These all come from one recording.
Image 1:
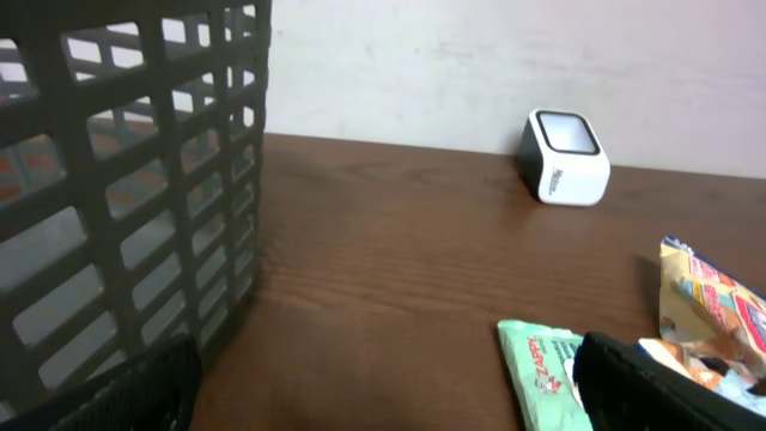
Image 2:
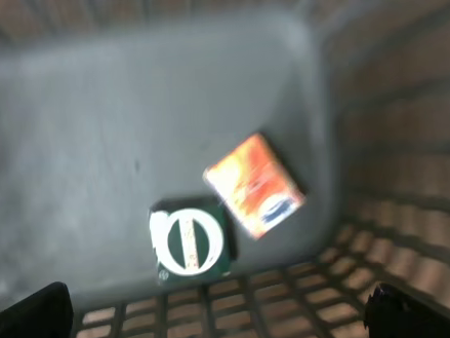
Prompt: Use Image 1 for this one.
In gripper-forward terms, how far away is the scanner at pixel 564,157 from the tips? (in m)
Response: about 0.381 metres

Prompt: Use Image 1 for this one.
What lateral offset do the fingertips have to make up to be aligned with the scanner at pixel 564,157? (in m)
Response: right 0.215 metres

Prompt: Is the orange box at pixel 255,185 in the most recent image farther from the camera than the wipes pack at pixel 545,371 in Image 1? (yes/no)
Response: yes

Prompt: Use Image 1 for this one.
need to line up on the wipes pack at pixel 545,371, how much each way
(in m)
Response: right 0.107 metres / down 0.134 metres

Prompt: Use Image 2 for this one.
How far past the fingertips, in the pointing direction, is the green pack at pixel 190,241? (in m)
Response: about 0.167 metres

